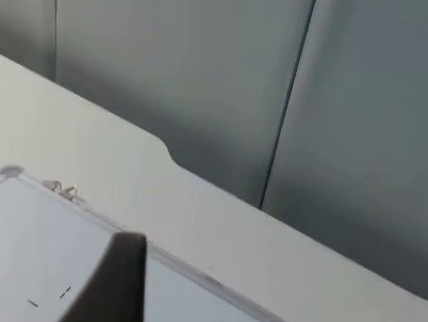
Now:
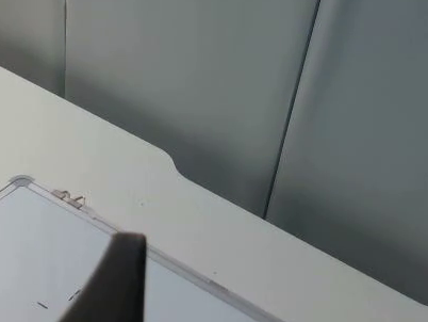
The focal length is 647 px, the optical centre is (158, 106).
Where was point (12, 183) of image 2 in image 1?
[1, 174]
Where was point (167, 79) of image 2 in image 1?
[162, 65]
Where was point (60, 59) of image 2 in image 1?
[50, 40]
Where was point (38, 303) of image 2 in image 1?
[29, 301]
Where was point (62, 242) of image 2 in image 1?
[54, 235]
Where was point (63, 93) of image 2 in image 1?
[54, 76]
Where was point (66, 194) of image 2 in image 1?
[57, 185]
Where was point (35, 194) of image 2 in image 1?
[26, 185]
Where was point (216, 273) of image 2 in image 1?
[212, 266]
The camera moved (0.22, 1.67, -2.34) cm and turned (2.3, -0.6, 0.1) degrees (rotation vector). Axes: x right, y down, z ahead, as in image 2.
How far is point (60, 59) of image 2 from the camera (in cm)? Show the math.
Match in image 1: (50, 40)
Lens distortion: small
Corrected for the turn = (50, 40) rotated by (-2.3, 0.6, -0.1) degrees = (57, 66)
Shift in y = 66 − 59 = 7 px, too small to triangulate
Depth by eye ≈ 106.1 cm
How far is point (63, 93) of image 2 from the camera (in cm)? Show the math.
Match in image 1: (54, 76)
Lens distortion: small
Corrected for the turn = (54, 76) rotated by (-2.3, 0.6, -0.1) degrees = (61, 102)
Shift in y = 102 − 93 = 9 px, too small to triangulate
Depth by eye ≈ 109.3 cm
